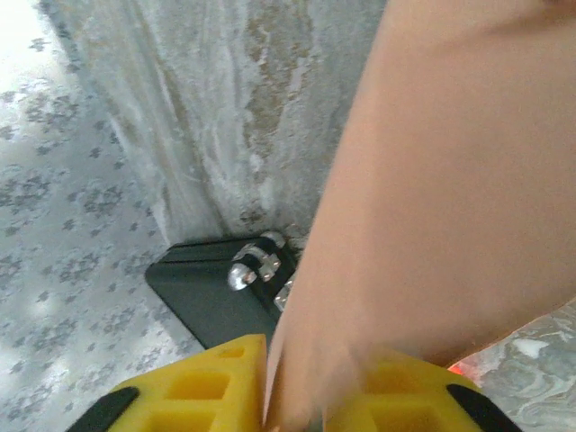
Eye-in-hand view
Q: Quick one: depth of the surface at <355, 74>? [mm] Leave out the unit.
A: 188
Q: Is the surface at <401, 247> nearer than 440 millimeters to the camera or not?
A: Yes
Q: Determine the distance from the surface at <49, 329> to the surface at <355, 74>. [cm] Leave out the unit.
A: 44.6
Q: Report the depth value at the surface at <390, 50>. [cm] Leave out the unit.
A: 15.9
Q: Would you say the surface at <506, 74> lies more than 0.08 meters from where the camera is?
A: Yes
